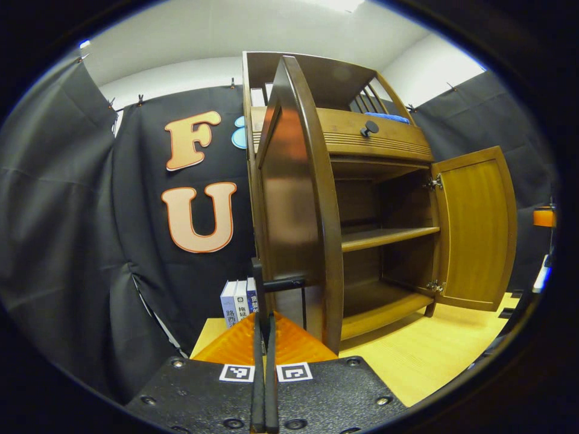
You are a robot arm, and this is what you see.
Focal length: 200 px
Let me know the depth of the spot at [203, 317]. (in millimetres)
742 millimetres from the camera.
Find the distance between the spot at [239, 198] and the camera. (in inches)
Roughly 28.3 inches from the viewpoint.
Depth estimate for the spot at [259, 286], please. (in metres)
Maybe 0.114 metres.
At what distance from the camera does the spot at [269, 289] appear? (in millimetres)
About 125 millimetres from the camera.
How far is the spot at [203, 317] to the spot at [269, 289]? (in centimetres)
roughly 87.9 centimetres
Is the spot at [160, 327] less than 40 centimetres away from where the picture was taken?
No.
